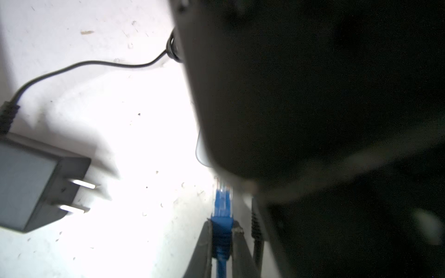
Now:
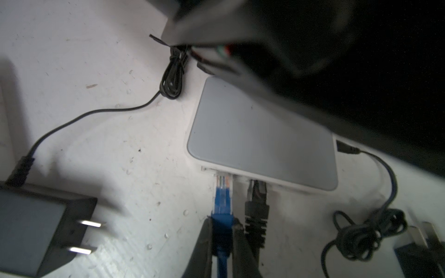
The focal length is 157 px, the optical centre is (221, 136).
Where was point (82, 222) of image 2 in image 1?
[74, 181]
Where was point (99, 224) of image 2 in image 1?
[93, 186]
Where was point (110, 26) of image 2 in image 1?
out of view
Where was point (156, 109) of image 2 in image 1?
[160, 71]
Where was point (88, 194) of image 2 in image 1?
[81, 153]
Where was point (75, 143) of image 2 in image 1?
[67, 95]
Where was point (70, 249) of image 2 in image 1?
[61, 206]
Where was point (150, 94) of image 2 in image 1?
[154, 52]
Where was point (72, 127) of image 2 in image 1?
[64, 77]
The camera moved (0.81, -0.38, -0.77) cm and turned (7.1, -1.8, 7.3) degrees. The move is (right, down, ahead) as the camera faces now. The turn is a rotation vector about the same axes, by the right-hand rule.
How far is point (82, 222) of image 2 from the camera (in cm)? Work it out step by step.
In image 1: (74, 181)
Lens distortion: small, but non-square pixels can throw off triangulation
Estimated depth ≈ 9.0 cm
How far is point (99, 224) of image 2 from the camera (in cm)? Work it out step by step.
In image 1: (93, 186)
Lens distortion: small, but non-square pixels can throw off triangulation
Estimated depth ≈ 9.1 cm
